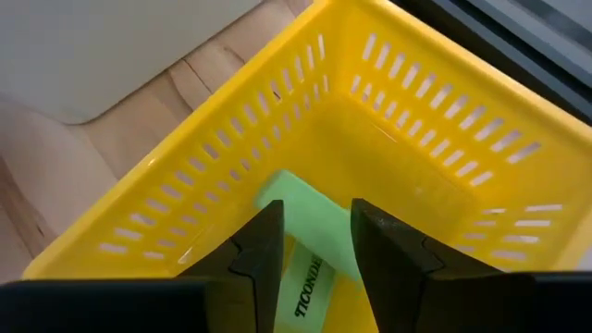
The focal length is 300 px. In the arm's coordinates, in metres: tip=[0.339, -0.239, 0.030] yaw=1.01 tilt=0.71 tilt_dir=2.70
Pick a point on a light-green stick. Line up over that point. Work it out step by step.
Light-green stick: at (305, 242)
Spot straight below the gripper: (324, 219)
Offset right in the picture ≈ -0.007 m
Offset up in the picture ≈ -0.009 m
Picture right, in the arm's axes = (cos(yaw), sin(yaw)) = (cos(1.01), sin(1.01)) = (0.532, 0.847)
Picture up, in the arm's axes = (-sin(yaw), cos(yaw)) = (-0.847, 0.532)
Move = offset right × picture right + offset up × picture up = -0.007 × (0.532, 0.847) + (-0.009) × (-0.847, 0.532) = (0.004, -0.011) m
Target = tip + move = (0.339, -0.239) + (0.004, -0.011) = (0.343, -0.250) m
Length of the move = √(0.004² + (-0.011)²) = 0.012 m
Lined up before moving (within 0.02 m)? 0.012 < 0.02, so yes
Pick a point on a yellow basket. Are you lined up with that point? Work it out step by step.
Yellow basket: at (435, 139)
Spot straight below the gripper: (324, 219)
Offset right in the picture ≈ 0.050 m
Offset up in the picture ≈ 0.035 m
Picture right, in the arm's axes = (cos(yaw), sin(yaw)) = (cos(1.01), sin(1.01)) = (0.532, 0.847)
Picture up, in the arm's axes = (-sin(yaw), cos(yaw)) = (-0.847, 0.532)
Move = offset right × picture right + offset up × picture up = 0.050 × (0.532, 0.847) + 0.035 × (-0.847, 0.532) = (-0.003, 0.061) m
Target = tip + move = (0.339, -0.239) + (-0.003, 0.061) = (0.336, -0.178) m
Length of the move = √((-0.003)² + 0.061²) = 0.061 m
Lined up (within 0.02 m)? 0.061 ≥ 0.02, so no
